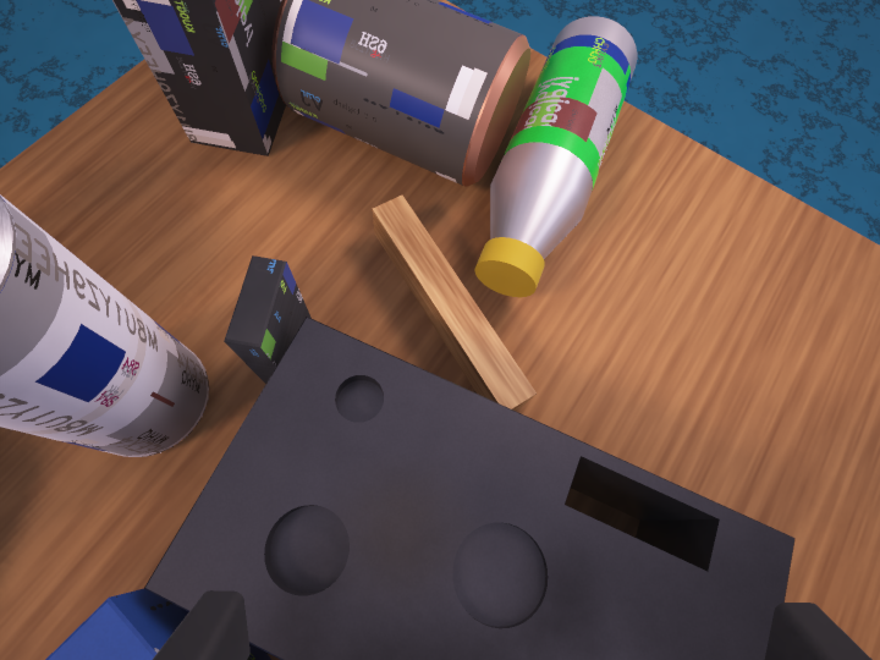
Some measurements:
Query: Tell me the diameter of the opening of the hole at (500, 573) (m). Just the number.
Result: 0.03
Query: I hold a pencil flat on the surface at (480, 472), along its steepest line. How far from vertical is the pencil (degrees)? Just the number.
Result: 90
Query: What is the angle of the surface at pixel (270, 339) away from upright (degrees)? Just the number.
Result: 0
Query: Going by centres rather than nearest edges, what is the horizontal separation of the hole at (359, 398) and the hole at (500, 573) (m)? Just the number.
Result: 0.07
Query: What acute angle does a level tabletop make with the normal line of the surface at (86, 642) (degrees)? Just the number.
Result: 90
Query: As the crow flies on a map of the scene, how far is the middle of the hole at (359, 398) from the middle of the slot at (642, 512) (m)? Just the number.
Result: 0.10
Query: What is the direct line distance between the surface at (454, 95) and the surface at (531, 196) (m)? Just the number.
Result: 0.06
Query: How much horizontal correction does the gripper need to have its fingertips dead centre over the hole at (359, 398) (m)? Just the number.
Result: 0.07
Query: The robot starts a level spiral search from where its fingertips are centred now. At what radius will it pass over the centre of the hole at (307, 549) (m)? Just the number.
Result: 0.05
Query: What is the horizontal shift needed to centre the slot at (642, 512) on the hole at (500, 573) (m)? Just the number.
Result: 0.05
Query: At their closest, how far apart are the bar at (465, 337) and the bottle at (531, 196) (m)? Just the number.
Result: 0.01
